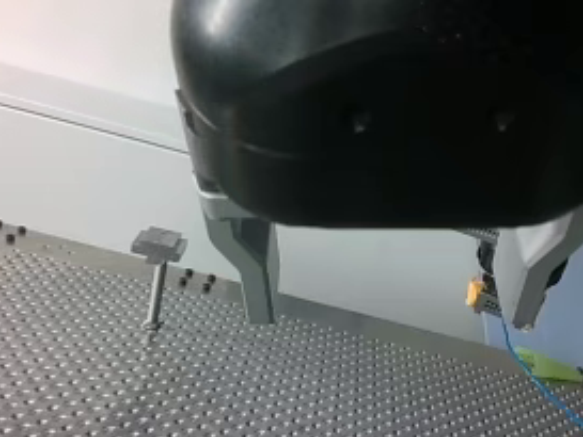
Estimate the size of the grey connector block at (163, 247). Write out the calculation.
True size ≈ 4.5 cm
Endpoints: (136, 239), (183, 254)
Size in the image = √((183 − 136)² + (254 − 239)²) = 49 px
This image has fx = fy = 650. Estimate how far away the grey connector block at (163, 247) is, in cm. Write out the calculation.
Depth = focal length × true size ÷ size in the image = 650 × 4.5 ÷ 49 = 59.7 cm
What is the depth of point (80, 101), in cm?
132.2
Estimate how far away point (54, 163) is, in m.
1.26
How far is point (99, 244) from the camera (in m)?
1.32
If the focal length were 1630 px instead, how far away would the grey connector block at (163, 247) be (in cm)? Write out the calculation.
Depth = focal length × true size ÷ size in the image = 1630 × 4.5 ÷ 49 = 149.7 cm
